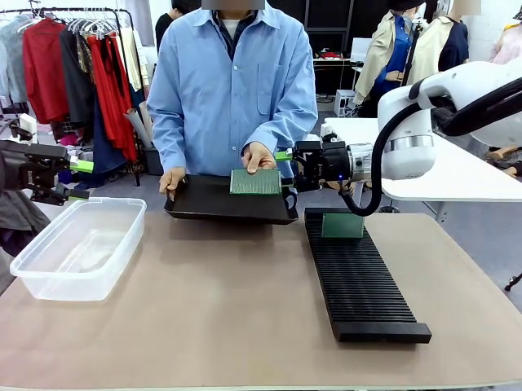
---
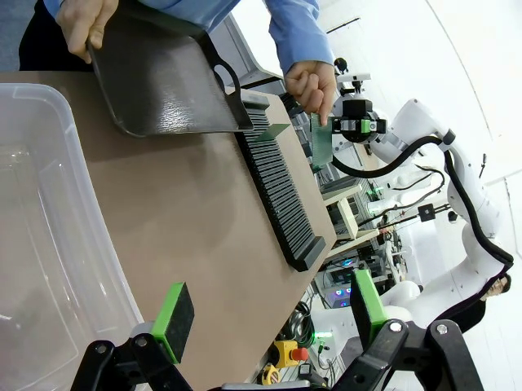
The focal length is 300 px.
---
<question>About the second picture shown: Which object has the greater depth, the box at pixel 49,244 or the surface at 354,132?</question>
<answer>the surface at 354,132</answer>
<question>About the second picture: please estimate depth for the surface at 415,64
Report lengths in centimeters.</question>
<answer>roughly 315.6 centimetres</answer>
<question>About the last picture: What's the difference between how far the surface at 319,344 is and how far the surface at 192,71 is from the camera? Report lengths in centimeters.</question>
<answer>roughly 38.5 centimetres</answer>
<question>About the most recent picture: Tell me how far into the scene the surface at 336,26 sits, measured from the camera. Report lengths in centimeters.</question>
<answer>roughly 344.1 centimetres</answer>
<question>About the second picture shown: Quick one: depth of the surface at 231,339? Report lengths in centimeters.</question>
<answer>roughly 48.2 centimetres</answer>
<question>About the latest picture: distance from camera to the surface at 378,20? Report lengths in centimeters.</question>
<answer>roughly 318.5 centimetres</answer>
